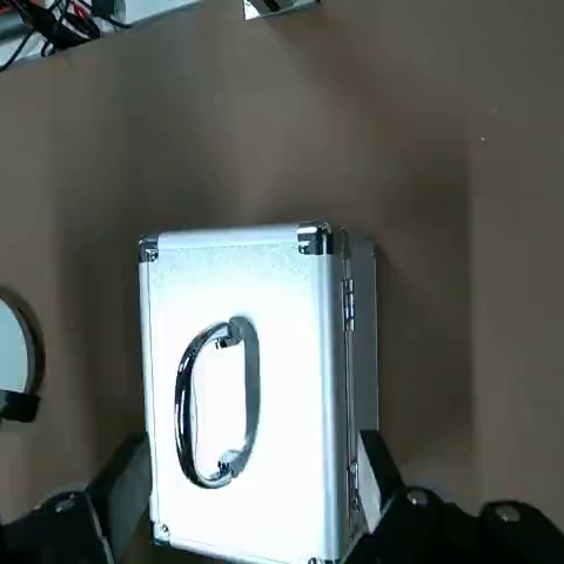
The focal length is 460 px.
<question>how far to the slim handle near (183,411) from the fingertips
In centimeters, please. Leave out the unit.</question>
<answer>13.9</answer>
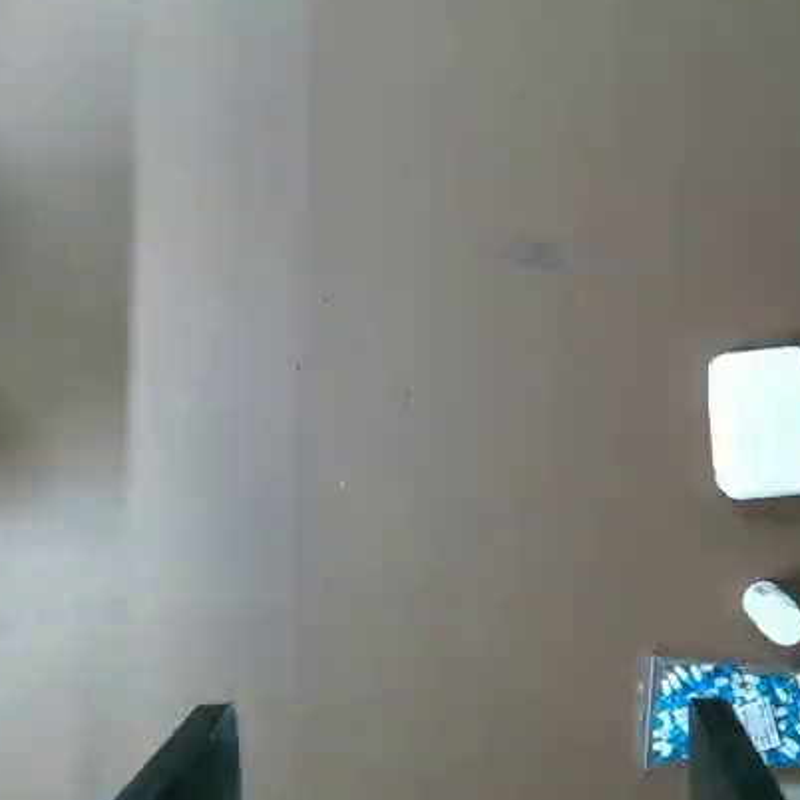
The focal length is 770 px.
<question>how far to the white box near (767,424) from the fingertips
In centimeters, please. Leave out the unit.</question>
<answer>44.4</answer>
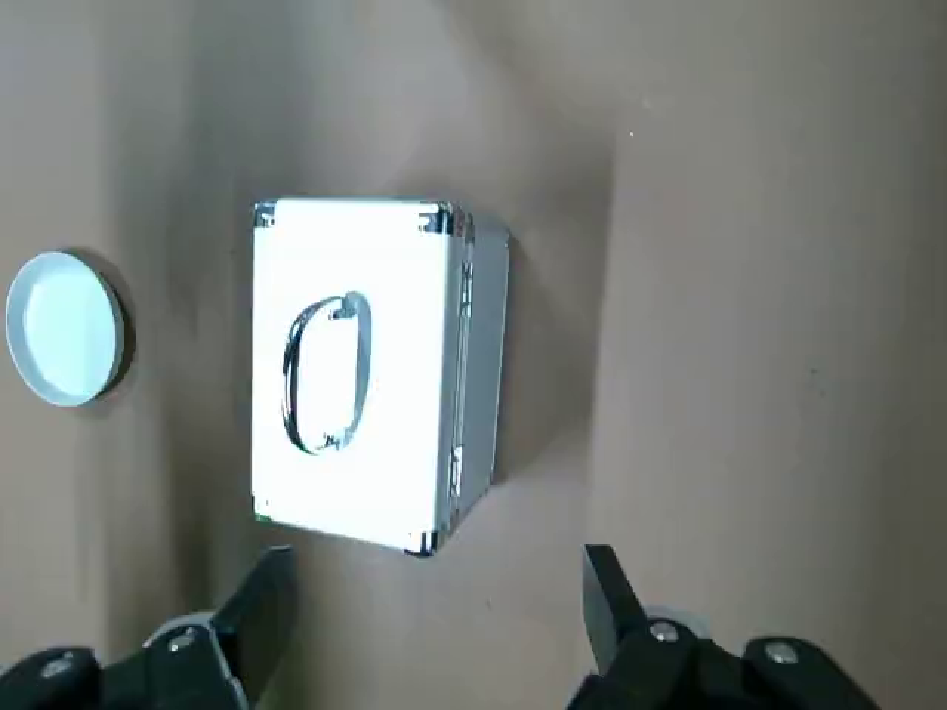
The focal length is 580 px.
<question>how far to the silvery handle near (363,377) from the fingertips
In centimeters, please. Leave out the unit.</question>
<answer>25.6</answer>
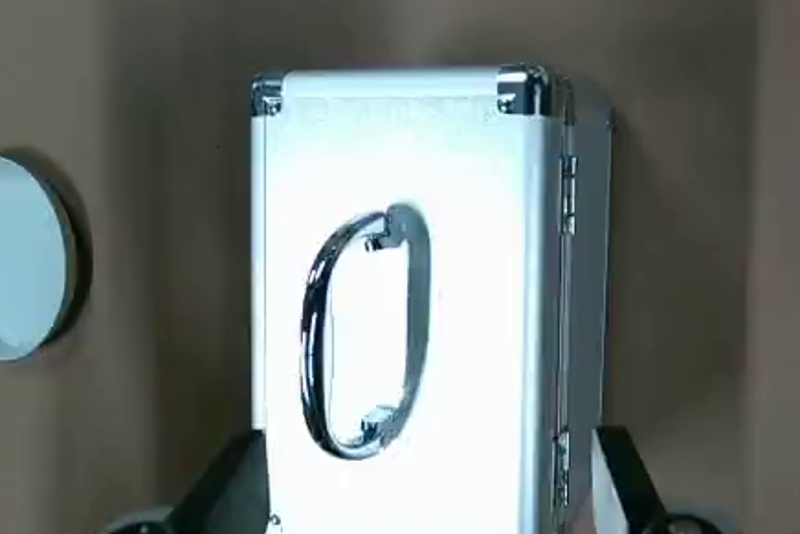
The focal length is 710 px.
<question>how far to the handle near (366,331) from the fingertips
In centimeters, please. Leave out the unit.</question>
<answer>18.4</answer>
